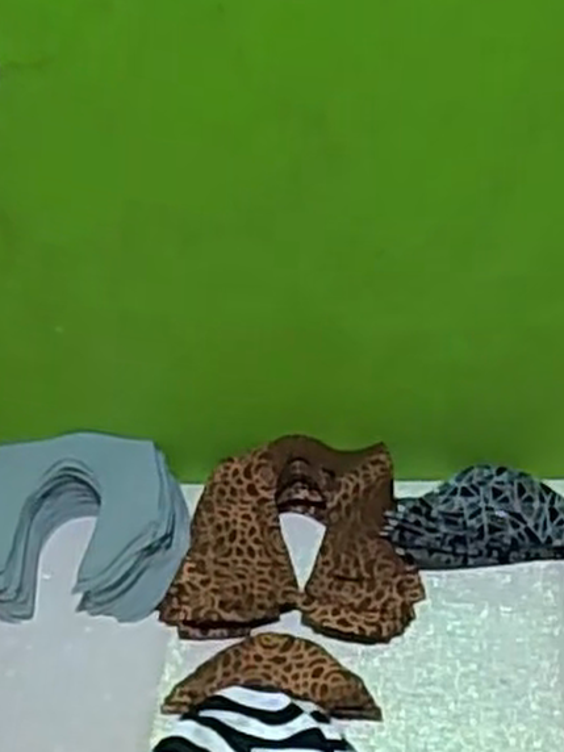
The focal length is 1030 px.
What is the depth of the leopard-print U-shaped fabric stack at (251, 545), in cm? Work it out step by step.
Edge pixels: (163, 598), (424, 597)
Physical size ≈ 17.7 cm
Size in the image = √((424 - 163)² + (598 - 597)²) = 261 px
Distance = focal length · physical size / size in the image = 1030 · 17.7 / 261 = 69.9 cm
